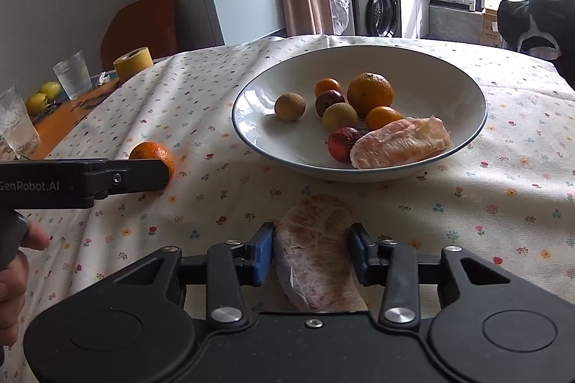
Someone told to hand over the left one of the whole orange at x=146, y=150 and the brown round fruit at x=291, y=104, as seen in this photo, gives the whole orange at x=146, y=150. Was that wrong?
no
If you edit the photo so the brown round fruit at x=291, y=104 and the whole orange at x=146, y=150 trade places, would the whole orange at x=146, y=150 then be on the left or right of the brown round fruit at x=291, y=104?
right
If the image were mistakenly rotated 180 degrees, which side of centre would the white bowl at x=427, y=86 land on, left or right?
left
